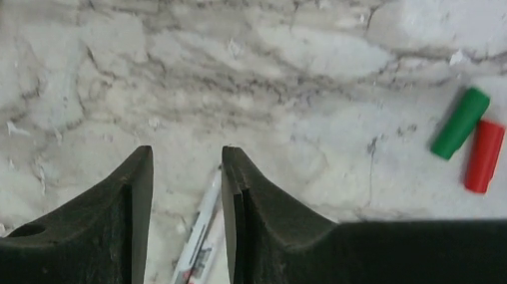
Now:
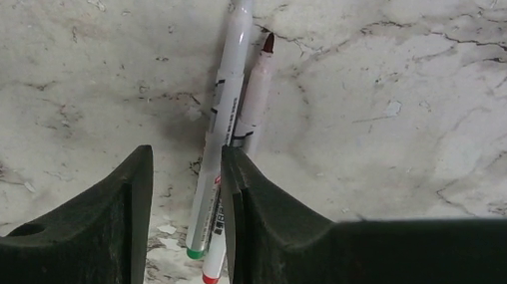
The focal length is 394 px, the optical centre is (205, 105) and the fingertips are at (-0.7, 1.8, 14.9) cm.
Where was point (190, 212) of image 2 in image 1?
out of view
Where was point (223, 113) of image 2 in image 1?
[195, 233]
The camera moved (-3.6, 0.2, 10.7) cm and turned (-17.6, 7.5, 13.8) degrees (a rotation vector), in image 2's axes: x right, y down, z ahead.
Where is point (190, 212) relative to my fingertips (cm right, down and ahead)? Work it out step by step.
Same point in image 1: out of view, so can't triangulate
Depth by eye ≈ 18.8 cm
Right of the camera = (x - centre x) × depth / focal length = (190 - 205) × 18.8 / 394 = -0.7 cm
Down from the camera = (y - centre y) × depth / focal length = (212 - 105) × 18.8 / 394 = 5.1 cm
Offset = (right, down, depth) - fingertips = (-0.7, 5.1, 18.8) - (-0.7, 1.8, 14.9) = (0.0, 3.3, 3.9) cm
Is that point where the fingertips would close? no
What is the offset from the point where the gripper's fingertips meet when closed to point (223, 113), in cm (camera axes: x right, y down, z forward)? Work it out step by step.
Same point in image 1: (195, 233)
Lens distortion: small
With the camera's turn undone = (195, 233) rotated by (17.6, -7.5, -13.8) degrees = (160, 114)
Disparity in x = 160 - 223 = -63 px
Pixels from centre = 160 - 205 = -45 px
Depth = (focal length × move right - pixels from centre × move ahead) / disparity = (394 × (-3.6) - (-45) × 10.7) / (-63) = (-1418.4 - (-481.5)) / (-63) = -936.9 / (-63) = 14.9 cm
Right of the camera = (x - centre x) × depth / focal length = (223 - 205) × 14.9 / 394 = 0.7 cm
Down from the camera = (y - centre y) × depth / focal length = (113 - 105) × 14.9 / 394 = 0.3 cm
Offset = (right, down, depth) - fingertips = (0.7, 0.3, 14.9) - (-0.7, 1.8, 14.9) = (1.4, -1.5, 0.0) cm
Is that point where the fingertips would close? maybe
